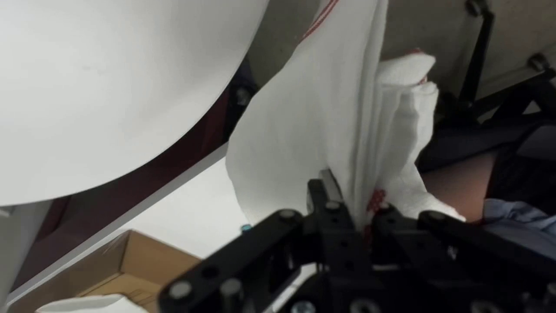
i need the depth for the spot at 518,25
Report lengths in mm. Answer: roughly 1175 millimeters
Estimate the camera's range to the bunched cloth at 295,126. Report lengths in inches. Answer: roughly 7.2 inches
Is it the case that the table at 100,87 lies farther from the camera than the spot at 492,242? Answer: yes
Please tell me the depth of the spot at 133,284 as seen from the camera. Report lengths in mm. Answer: roughly 517 millimeters
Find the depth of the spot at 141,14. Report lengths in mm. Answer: roughly 296 millimeters
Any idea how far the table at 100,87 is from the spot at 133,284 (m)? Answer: roughly 0.331 meters
